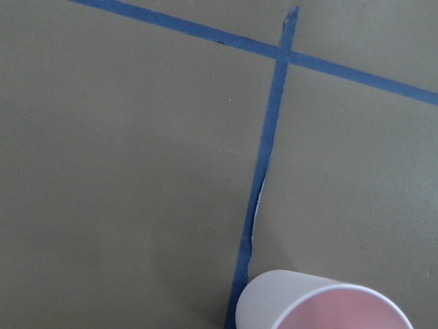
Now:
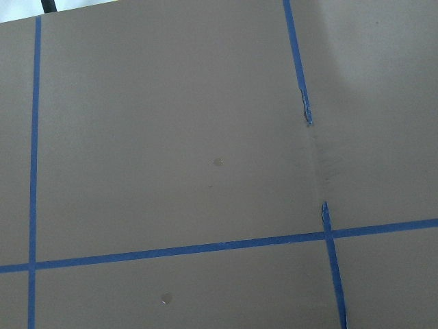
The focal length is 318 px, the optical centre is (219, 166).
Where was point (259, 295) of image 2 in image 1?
[134, 103]
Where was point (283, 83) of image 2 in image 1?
out of view
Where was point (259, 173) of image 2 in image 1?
out of view
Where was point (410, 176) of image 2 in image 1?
[423, 25]
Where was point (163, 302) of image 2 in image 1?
out of view
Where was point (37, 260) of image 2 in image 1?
out of view
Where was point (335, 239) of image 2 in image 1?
[290, 65]
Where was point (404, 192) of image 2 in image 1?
[408, 41]
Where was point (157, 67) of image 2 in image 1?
out of view
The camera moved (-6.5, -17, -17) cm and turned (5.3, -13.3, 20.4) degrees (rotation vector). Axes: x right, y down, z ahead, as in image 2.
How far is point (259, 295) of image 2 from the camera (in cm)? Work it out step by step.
Match in image 1: (134, 103)
Lens distortion: small
With the camera's turn undone = (134, 103) rotated by (-5.3, 13.3, -20.4) degrees = (198, 154)
Disparity in y = 154 − 295 = -141 px
Pixels from centre = 154 − 166 = -12 px
Depth = (focal length × move down − pixels from centre × move ahead) / disparity = (318 × (-17) − (-12) × (-17)) / (-141) = (-5406 − 204) / (-141) = -5610 / (-141) = 39.8 cm
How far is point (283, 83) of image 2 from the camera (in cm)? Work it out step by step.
Match in image 1: out of view, so can't triangulate
Depth by eye ≈ 45.2 cm
